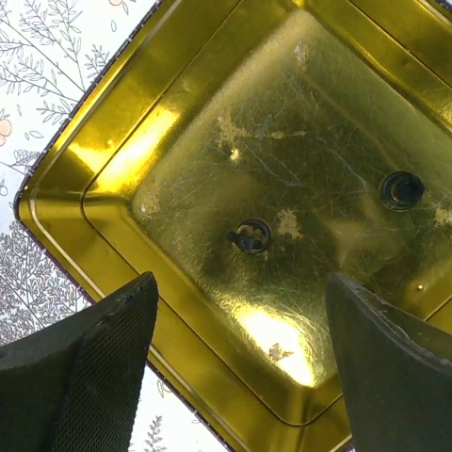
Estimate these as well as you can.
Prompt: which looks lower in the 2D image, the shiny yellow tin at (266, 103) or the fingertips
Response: the fingertips

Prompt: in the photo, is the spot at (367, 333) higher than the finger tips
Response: no

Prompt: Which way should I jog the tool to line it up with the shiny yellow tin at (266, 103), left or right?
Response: right

